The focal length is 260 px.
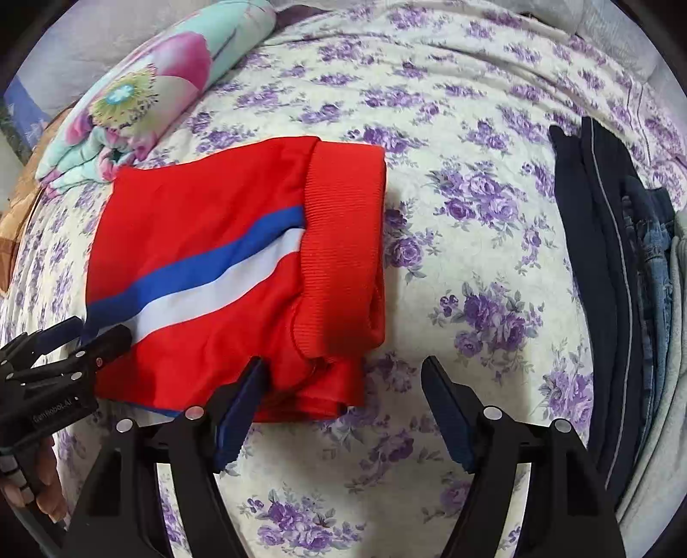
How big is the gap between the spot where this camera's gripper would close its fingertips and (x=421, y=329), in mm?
44

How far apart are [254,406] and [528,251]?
18.6 centimetres

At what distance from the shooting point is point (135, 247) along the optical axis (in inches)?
5.23

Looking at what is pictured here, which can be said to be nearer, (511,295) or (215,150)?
(511,295)

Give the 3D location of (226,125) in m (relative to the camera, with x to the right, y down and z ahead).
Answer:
(-0.128, -0.180, 0.223)

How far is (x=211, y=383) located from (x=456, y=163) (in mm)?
223

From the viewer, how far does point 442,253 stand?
0.153 m

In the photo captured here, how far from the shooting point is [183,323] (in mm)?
126

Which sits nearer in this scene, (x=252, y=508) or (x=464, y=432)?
(x=464, y=432)

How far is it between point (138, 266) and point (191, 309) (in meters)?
0.056

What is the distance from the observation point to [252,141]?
0.208 meters

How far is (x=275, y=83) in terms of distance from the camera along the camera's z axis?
0.259 meters

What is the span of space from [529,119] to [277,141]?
299mm

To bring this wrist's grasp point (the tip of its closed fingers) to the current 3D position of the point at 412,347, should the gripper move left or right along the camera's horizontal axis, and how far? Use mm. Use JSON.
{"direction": "right", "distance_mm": 34}

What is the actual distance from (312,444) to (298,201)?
12.1cm

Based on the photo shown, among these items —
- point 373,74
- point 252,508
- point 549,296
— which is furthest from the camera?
point 373,74

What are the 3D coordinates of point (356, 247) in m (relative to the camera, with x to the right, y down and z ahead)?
(0.004, -0.017, 0.101)

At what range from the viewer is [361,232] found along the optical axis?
101 millimetres

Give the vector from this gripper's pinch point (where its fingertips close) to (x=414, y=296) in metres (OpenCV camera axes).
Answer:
(0.038, -0.034, 0.015)

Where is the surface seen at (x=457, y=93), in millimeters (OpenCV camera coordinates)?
(131, -233, 223)

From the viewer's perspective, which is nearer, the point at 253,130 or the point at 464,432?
the point at 464,432

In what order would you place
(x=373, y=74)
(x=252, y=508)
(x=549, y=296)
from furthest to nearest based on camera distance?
(x=373, y=74) → (x=549, y=296) → (x=252, y=508)

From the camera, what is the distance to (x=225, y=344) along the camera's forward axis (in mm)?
112

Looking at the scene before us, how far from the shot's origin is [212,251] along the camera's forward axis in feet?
0.423

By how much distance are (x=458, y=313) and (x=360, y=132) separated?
0.565ft

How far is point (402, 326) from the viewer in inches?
5.47

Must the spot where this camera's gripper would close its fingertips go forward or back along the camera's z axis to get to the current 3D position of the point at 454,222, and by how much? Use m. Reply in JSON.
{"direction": "forward", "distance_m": 0.031}
